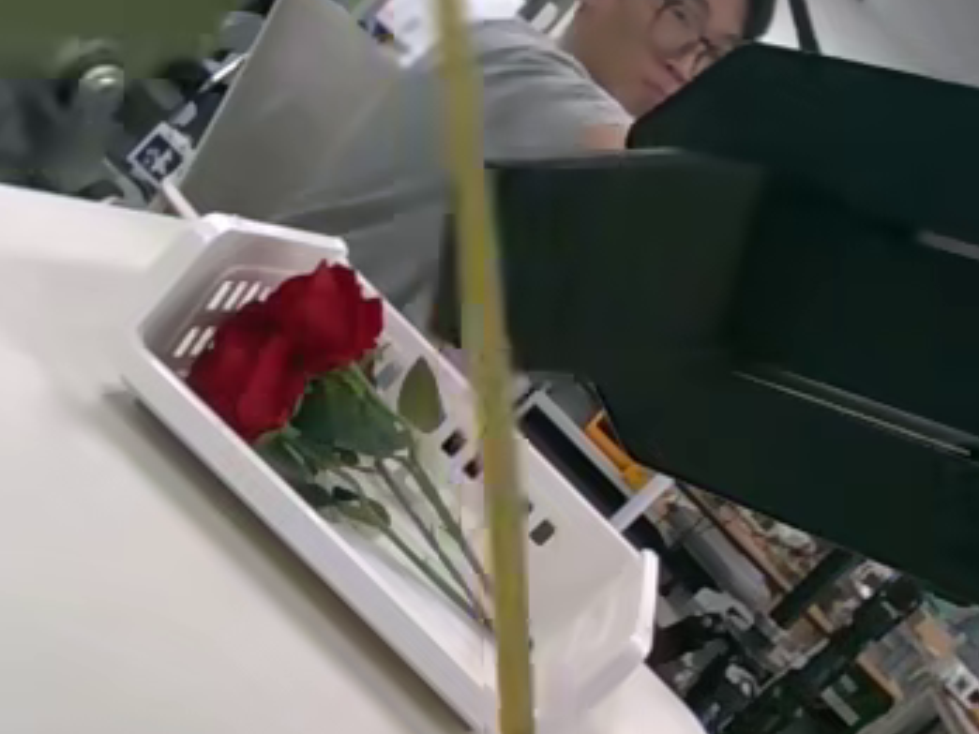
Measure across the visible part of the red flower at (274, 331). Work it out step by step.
Physical size ≈ 5.9 cm
Edges: (251, 305), (312, 375)
Size in pixels = √((312 - 251)² + (375 - 305)²) = 93 px
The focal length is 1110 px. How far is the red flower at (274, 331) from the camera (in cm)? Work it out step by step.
Depth = focal length × physical size / size in pixels = 1110 × 5.9 / 93 = 70.4 cm
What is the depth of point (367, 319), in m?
0.72
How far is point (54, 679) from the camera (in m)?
0.43
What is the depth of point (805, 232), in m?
0.16
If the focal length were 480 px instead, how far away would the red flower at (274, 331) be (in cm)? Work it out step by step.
Depth = focal length × physical size / size in pixels = 480 × 5.9 / 93 = 30.5 cm
